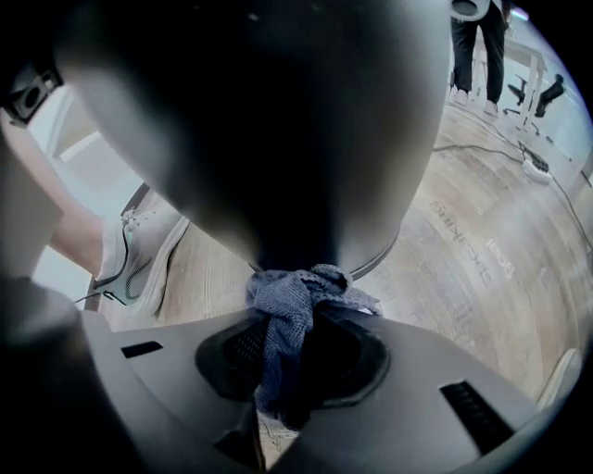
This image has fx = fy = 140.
In this picture, how far from the camera is the spot at pixel column 244, row 287? In centimeters, please. No need to be exact. Say it as you would aloud.
Sixteen centimetres
In this picture, how far from the camera is the spot at pixel column 183, row 262? In centimeters, please. No need to be exact. Say it as you would aloud.
Twenty-one centimetres
In this picture, how far from the camera is the blue-grey cloth near column 297, row 297? In centimeters, please. No need to be exact. Say it as you would aloud.
Seven centimetres
In this picture, how far from the camera is the spot at pixel column 283, row 297? In centimeters, please. No need to be exact. Say it as you would aloud.
Seven centimetres
In this picture, how far from the camera is the spot at pixel column 177, row 296? In centimeters, please. No need to be exact. Say it as you would aloud.
Eighteen centimetres
In this picture, how far from the camera is the spot at pixel column 170, row 216? In centimeters, please. No need to be exact. Say it as you would aloud.
Twenty-three centimetres
